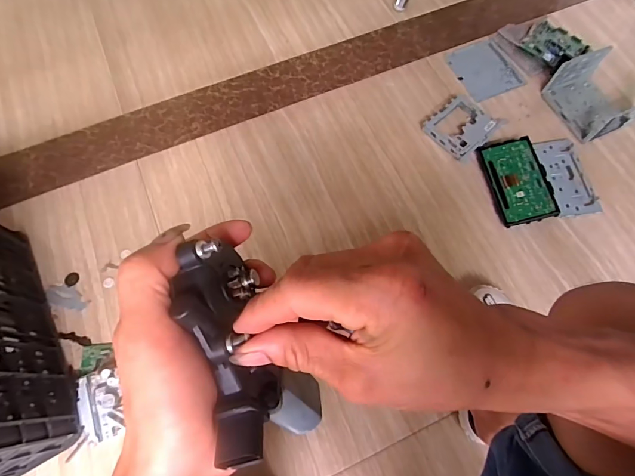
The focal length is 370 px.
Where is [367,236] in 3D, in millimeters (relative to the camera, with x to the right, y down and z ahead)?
(111, -4, 817)

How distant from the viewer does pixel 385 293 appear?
0.464ft

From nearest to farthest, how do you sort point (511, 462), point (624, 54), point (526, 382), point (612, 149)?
1. point (526, 382)
2. point (511, 462)
3. point (612, 149)
4. point (624, 54)

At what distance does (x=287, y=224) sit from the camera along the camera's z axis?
83.7cm

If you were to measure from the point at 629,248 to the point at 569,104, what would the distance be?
14.40 inches

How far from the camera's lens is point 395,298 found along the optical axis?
5.52 inches

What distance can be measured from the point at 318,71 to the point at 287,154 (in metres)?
0.263

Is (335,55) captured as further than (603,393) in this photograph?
Yes

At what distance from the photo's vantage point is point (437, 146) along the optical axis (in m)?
0.877

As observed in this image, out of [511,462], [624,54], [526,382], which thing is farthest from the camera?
[624,54]

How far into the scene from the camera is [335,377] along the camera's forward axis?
0.543 ft

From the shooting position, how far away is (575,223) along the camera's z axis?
2.569 ft

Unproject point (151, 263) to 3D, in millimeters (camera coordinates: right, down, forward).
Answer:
(-76, 12, 176)

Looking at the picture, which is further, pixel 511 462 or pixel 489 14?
pixel 489 14

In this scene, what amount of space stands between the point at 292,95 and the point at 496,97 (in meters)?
0.518

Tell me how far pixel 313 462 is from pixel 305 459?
0.58 inches

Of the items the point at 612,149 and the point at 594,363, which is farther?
the point at 612,149

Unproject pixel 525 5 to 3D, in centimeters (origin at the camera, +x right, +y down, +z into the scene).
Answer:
(55.0, -61.5, 95.7)

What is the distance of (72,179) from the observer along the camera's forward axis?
0.908 meters

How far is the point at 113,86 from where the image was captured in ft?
3.292

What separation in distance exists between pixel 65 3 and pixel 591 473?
150.6cm

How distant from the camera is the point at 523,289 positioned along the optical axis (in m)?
0.766

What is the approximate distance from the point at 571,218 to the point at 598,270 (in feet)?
0.397
